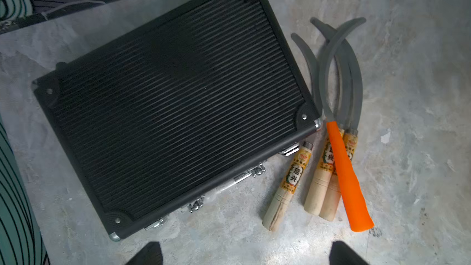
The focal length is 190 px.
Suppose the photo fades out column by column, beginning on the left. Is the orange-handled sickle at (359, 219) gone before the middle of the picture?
no
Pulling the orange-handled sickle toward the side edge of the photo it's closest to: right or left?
right
